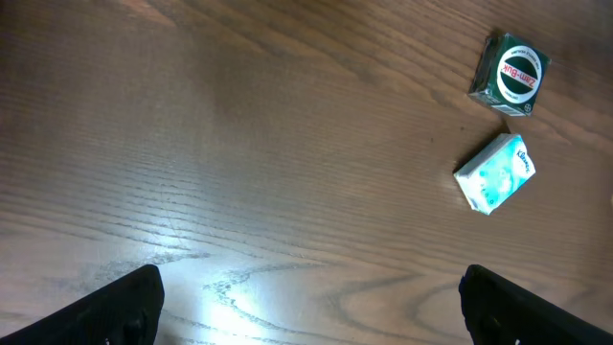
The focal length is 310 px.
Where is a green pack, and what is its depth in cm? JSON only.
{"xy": [513, 65], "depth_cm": 30.4}
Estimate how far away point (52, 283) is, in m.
0.247
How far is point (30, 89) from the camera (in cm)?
22.6
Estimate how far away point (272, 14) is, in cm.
26.3
